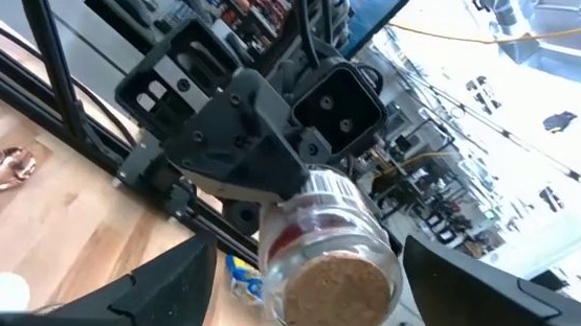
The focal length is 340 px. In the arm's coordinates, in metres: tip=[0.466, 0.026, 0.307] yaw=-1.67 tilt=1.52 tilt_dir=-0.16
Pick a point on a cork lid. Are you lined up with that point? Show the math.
Cork lid: at (342, 296)
Going straight down, the gripper lands at: (313, 247)
Offset right in the image ~ 0.005 m
Offset up in the image ~ -0.021 m
Image right, in the arm's axes = (cos(yaw), sin(yaw)) = (cos(-1.67), sin(-1.67)) = (-0.099, -0.995)
Image up, in the arm's axes = (-sin(yaw), cos(yaw)) = (0.995, -0.099)
Move = offset right * image right + offset up * image up = 0.005 * (-0.099, -0.995) + (-0.021) * (0.995, -0.099) = (-0.021, -0.003) m
New position = tip + move = (0.466, 0.026) + (-0.021, -0.003) = (0.445, 0.023) m
Distance to move = sqrt((-0.021)**2 + (-0.003)**2) = 0.021 m
Lined up (within 0.02 m)? 0.021 >= 0.02, so no
